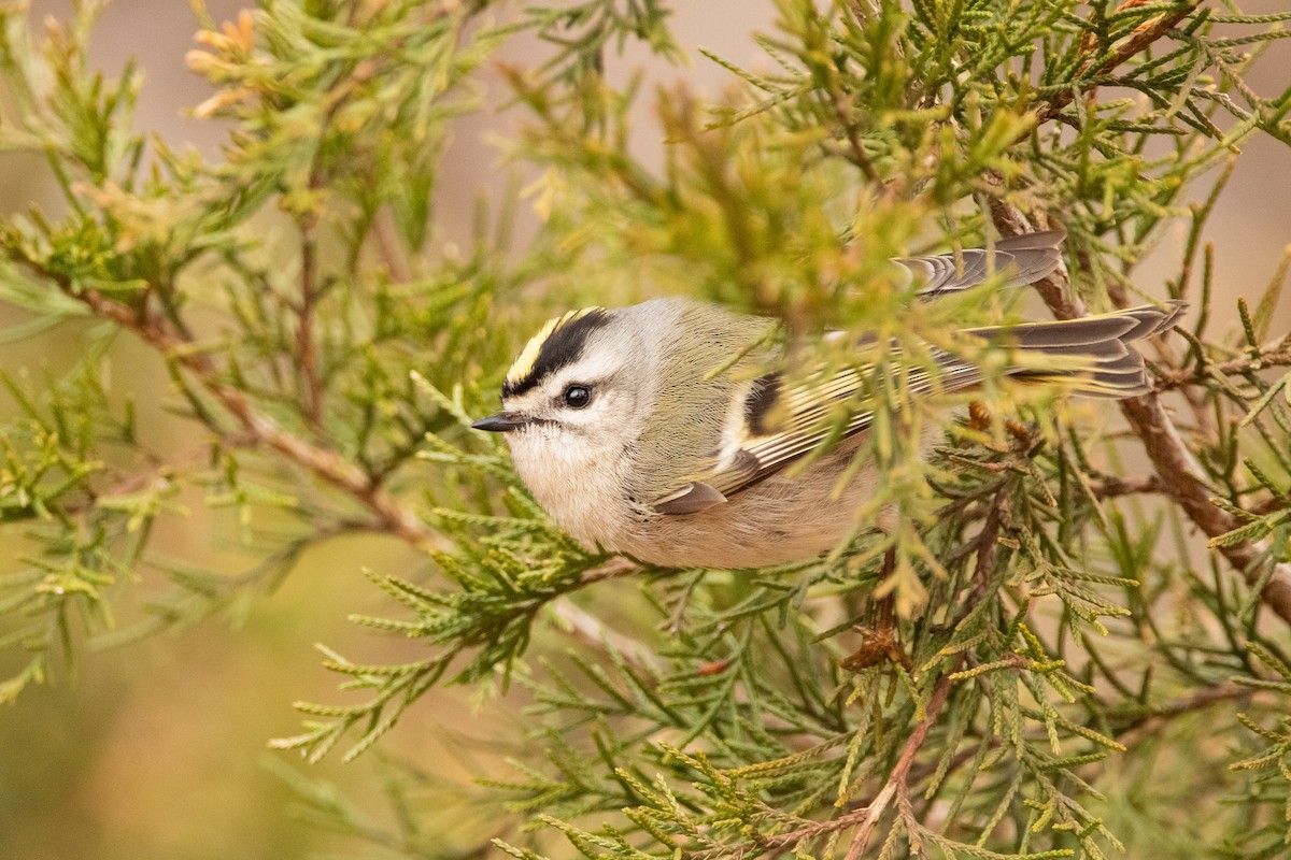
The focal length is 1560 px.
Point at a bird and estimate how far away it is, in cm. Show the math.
Position in the image: (745, 417)
Opposite edges: (518, 468), (1179, 314)
Span in pixels = √((1179 − 518)² + (468 − 314)²) = 679 px
Actual span ≈ 9.0 cm
Depth = focal length × actual span / span in pixels = 1560 × 9.0 / 679 = 20.7 cm
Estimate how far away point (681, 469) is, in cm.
21.1
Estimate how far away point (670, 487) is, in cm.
20.9
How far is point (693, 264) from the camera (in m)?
0.137
